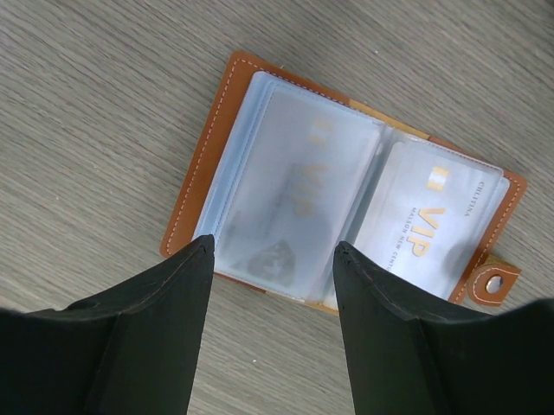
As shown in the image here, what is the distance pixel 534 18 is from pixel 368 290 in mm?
157

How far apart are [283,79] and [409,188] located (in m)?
0.079

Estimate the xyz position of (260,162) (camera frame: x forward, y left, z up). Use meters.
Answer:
(0.160, 0.009, 0.021)

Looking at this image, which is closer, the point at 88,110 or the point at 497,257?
the point at 88,110

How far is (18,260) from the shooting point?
0.558 feet

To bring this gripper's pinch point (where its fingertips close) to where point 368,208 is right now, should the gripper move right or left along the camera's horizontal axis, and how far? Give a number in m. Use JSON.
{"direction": "right", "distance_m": 0.047}

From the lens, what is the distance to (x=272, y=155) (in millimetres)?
160

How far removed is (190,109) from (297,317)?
4.74 inches

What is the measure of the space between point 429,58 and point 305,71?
2.32 inches

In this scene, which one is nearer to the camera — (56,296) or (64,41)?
(64,41)

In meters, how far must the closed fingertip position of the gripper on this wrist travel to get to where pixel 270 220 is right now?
0.019

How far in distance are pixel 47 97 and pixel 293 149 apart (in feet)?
0.380

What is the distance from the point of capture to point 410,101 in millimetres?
161

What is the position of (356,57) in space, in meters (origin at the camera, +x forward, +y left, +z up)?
(0.156, -0.036, 0.069)

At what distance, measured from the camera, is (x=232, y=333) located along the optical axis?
0.184m

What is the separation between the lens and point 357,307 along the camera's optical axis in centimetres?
10.5

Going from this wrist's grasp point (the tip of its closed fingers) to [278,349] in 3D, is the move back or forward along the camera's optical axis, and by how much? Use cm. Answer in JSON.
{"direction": "forward", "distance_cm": 3.8}

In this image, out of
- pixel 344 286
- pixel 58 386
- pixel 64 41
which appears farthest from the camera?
pixel 64 41

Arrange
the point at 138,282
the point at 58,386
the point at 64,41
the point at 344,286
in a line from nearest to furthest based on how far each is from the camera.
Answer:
1. the point at 58,386
2. the point at 138,282
3. the point at 344,286
4. the point at 64,41

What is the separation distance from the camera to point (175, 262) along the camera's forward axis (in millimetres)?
111

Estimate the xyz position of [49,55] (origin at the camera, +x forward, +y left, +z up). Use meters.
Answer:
(0.150, 0.102, 0.068)

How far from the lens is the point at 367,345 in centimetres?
9.4

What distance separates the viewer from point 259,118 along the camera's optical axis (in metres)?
0.155

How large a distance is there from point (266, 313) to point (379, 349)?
0.106m

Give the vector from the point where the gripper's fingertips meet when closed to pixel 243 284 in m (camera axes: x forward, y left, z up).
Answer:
(0.025, 0.015, -0.022)

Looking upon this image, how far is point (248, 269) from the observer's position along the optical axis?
0.544ft

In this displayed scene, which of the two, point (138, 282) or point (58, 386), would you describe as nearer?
point (58, 386)
